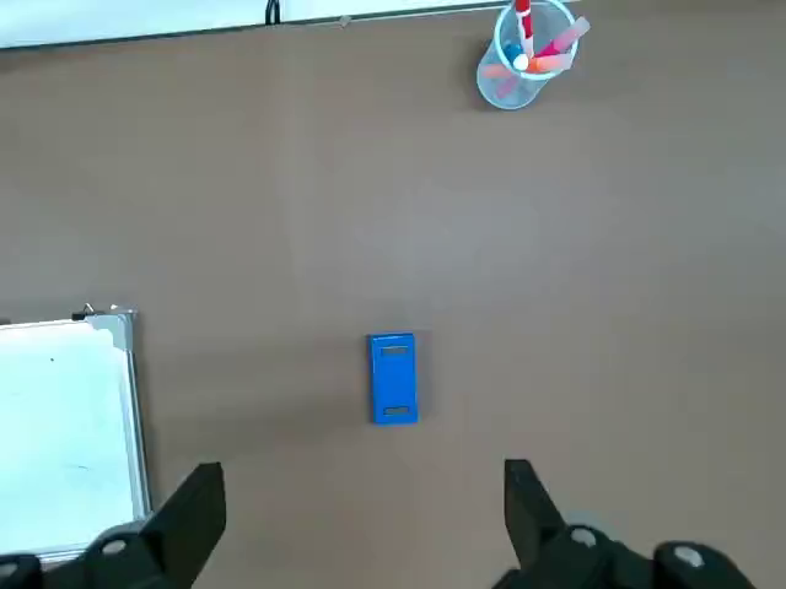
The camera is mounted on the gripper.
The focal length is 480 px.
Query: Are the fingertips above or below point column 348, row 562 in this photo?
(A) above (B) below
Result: (A)
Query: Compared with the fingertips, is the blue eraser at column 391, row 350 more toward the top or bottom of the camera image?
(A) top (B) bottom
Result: (A)
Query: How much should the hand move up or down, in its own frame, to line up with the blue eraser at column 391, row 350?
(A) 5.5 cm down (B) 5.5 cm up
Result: (A)
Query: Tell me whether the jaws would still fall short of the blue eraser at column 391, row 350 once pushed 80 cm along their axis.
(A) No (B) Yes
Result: (A)
